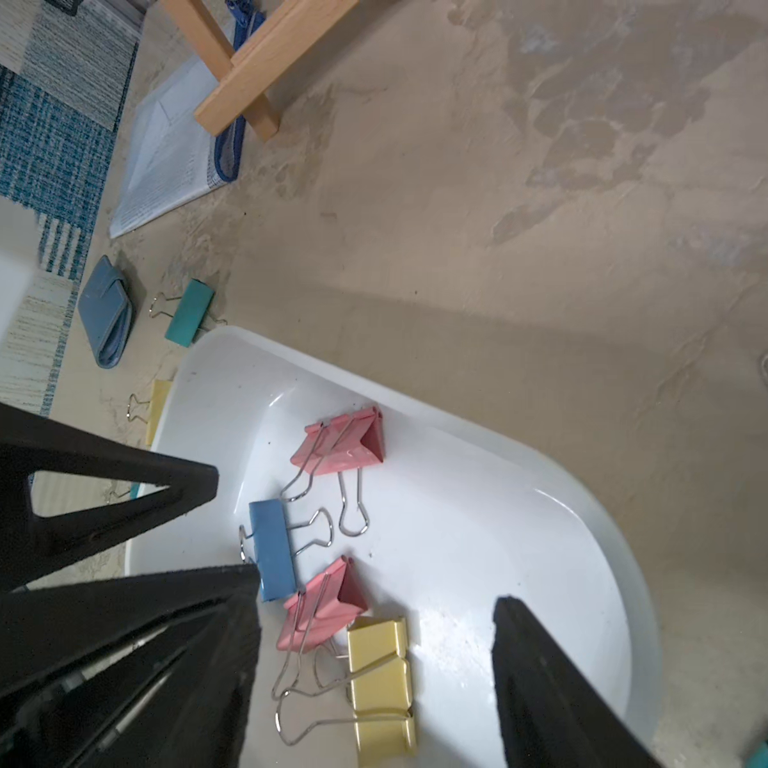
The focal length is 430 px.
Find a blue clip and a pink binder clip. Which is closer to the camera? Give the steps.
Blue clip: at (272, 548), depth ≈ 25.0 cm
Pink binder clip: at (340, 603), depth ≈ 21.4 cm
Compare the depths: 21.4 < 25.0
Answer: pink binder clip
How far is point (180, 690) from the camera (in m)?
0.068
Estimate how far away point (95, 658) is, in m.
0.109
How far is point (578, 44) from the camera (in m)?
0.204
